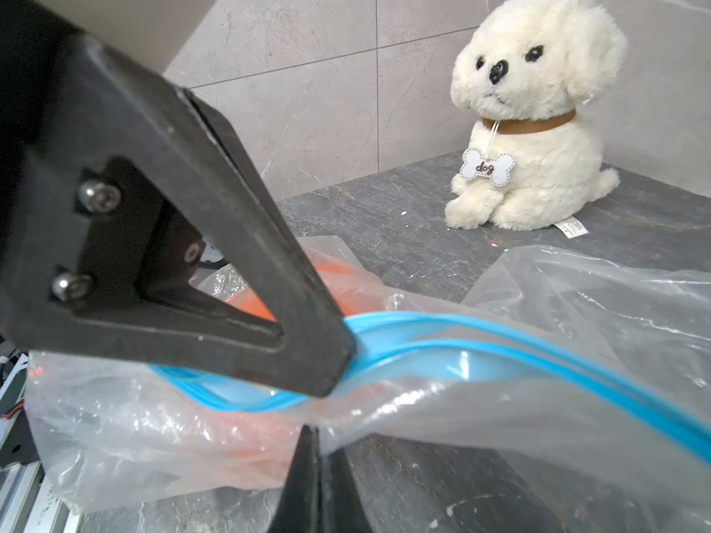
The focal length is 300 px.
more distant of the point at <321, 78> / the point at <295, 500> = the point at <321, 78>
the point at <260, 284> depth estimate = 6.3 cm
depth of the point at <549, 25> = 28.5 cm
nearer of the point at <616, 35> and the point at <261, 342> = the point at <261, 342>
range to the point at <269, 99> = 51.6 cm
straight-line distance the point at <269, 99> to the point at <616, 35> = 45.3 cm
